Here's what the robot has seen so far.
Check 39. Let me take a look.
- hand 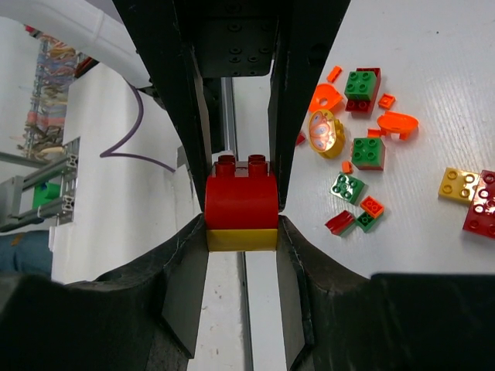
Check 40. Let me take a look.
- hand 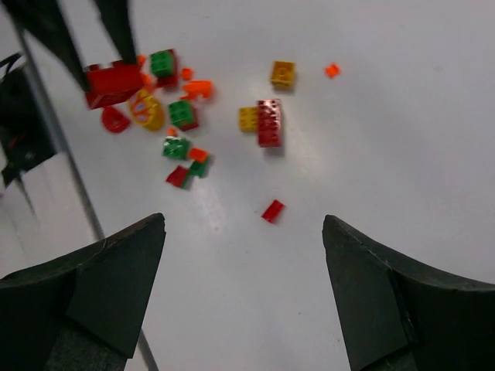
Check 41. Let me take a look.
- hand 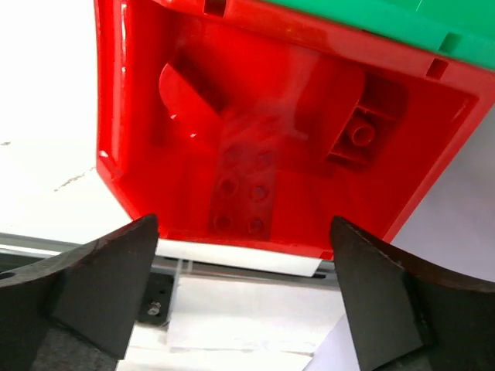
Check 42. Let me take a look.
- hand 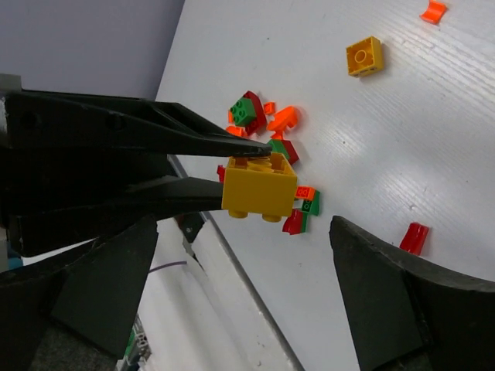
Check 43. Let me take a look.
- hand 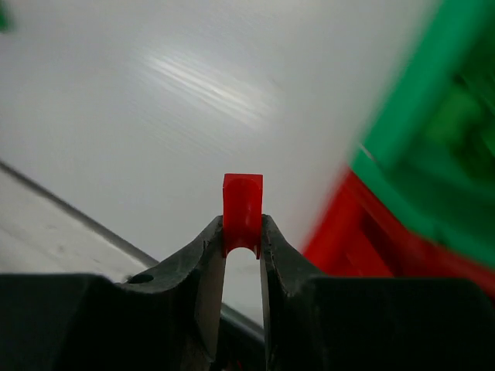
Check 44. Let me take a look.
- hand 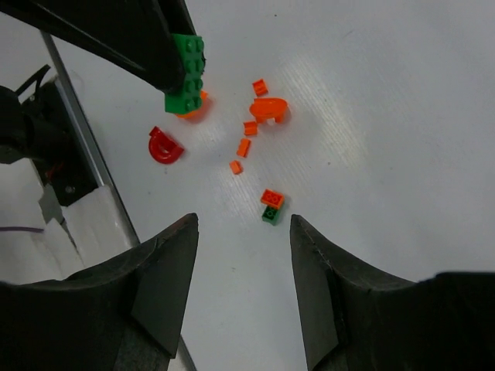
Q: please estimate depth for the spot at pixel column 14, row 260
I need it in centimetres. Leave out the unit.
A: 50.8
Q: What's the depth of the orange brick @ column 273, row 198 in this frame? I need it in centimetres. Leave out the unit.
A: 36.4
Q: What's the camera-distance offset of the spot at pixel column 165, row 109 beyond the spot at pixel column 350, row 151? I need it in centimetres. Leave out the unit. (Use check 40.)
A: 7.6
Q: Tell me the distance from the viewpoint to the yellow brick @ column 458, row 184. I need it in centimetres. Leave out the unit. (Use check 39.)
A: 32.5
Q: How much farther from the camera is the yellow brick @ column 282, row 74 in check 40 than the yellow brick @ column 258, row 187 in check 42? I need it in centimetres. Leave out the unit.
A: 31.4
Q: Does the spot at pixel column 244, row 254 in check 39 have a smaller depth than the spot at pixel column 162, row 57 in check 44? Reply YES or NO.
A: NO.
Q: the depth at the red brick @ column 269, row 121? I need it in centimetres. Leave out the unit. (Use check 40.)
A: 41.6
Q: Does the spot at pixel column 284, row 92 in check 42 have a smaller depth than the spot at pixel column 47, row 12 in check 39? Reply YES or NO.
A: NO.
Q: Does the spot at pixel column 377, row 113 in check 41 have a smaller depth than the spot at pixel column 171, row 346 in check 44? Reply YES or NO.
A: NO.
